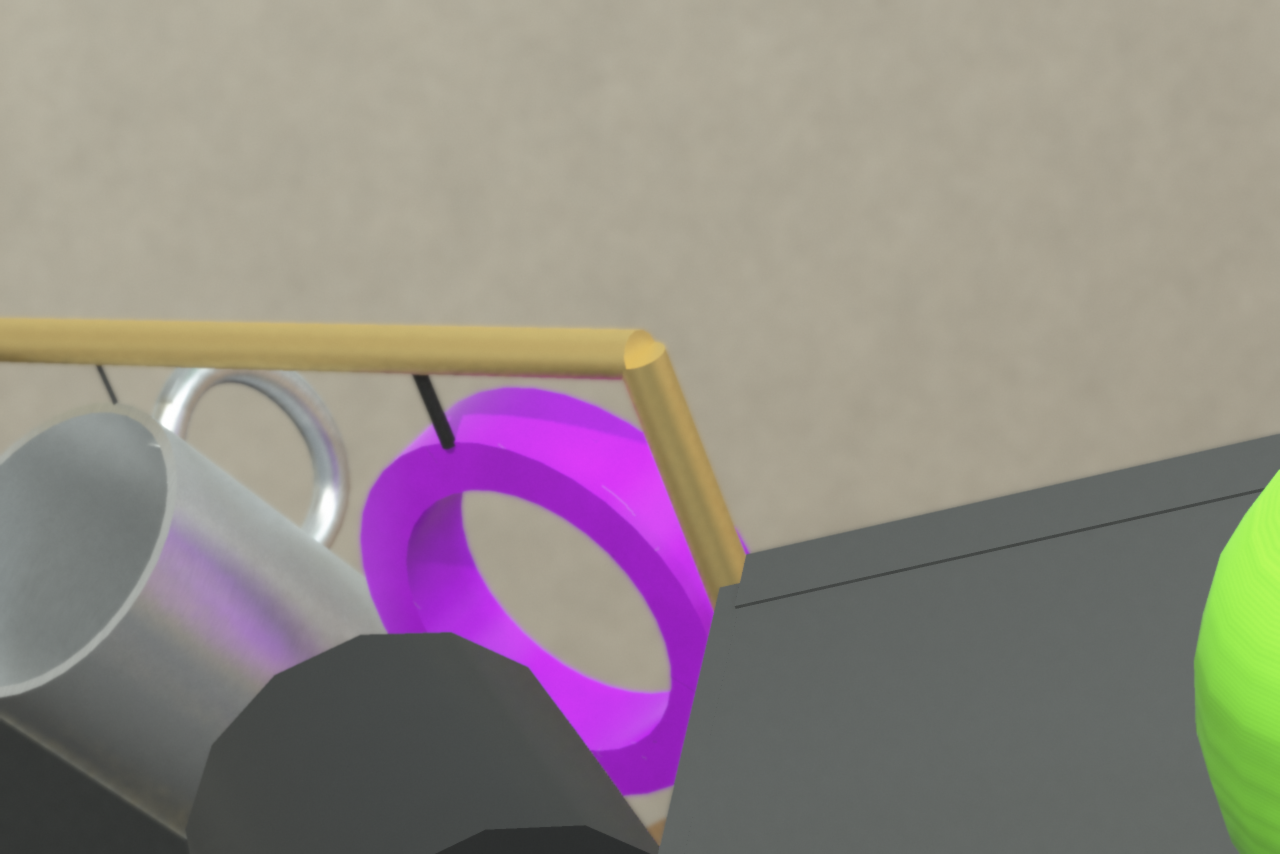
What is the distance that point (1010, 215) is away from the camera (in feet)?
10.609

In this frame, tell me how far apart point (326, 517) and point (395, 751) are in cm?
36.8

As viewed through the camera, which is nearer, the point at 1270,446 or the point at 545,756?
the point at 1270,446

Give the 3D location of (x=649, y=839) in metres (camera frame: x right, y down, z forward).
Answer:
(0.002, 0.071, 0.698)

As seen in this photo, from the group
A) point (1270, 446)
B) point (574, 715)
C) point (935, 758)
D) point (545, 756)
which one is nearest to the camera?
point (935, 758)

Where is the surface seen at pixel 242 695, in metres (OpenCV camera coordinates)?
(-0.098, 0.067, 1.009)

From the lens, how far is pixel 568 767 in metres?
0.713

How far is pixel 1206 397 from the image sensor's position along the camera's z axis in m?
3.356

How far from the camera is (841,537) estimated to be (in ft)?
2.003

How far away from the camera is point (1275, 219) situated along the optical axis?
332.6cm

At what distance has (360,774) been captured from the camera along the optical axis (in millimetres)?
708

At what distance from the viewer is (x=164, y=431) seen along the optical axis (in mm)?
1007

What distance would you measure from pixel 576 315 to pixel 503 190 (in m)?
0.121

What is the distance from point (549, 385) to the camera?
313.2cm

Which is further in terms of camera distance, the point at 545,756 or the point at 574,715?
the point at 574,715

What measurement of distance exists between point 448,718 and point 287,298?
2.325 metres

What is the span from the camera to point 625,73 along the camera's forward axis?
3073 millimetres

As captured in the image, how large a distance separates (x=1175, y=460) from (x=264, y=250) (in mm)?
2445

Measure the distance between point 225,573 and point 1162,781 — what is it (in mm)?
503

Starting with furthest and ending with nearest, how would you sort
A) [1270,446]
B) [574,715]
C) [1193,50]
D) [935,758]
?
1. [1193,50]
2. [574,715]
3. [1270,446]
4. [935,758]

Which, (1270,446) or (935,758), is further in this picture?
(1270,446)

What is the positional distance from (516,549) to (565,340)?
2262 millimetres

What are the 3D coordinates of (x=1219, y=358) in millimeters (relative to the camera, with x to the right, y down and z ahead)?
(476, -56, 3348)
